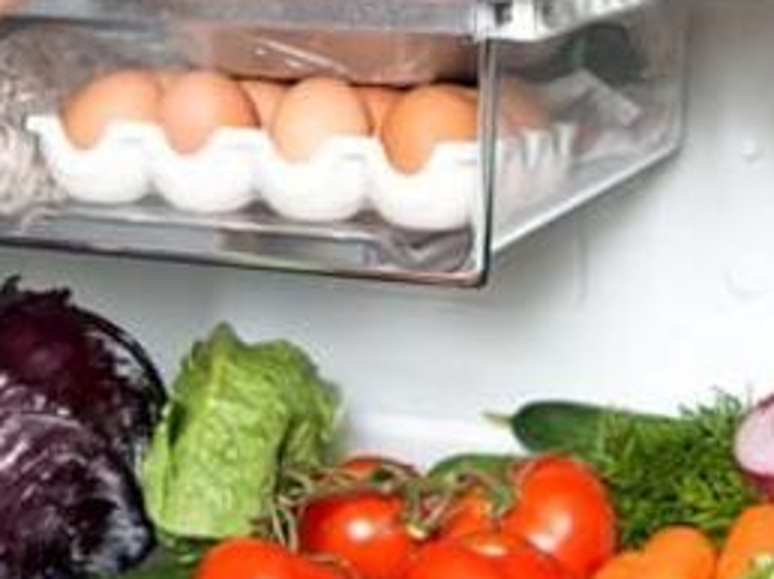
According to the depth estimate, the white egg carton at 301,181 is 1.51 meters from the camera.
